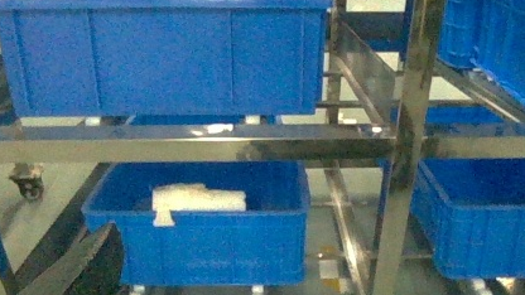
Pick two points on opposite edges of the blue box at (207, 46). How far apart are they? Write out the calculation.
Physical span ≈ 44.1 cm
Edges: (1, 46), (322, 46)
Span in pixels = 322 - 1 = 321 px
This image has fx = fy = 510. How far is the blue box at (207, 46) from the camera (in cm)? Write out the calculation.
Depth = focal length · physical span / span in pixels = 510 · 44.1 / 321 = 70.1 cm
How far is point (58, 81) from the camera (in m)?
0.715
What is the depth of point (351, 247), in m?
1.205
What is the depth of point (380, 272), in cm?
84.1
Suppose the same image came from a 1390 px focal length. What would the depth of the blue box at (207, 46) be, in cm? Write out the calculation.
Depth = focal length · physical span / span in pixels = 1390 · 44.1 / 321 = 191.0 cm
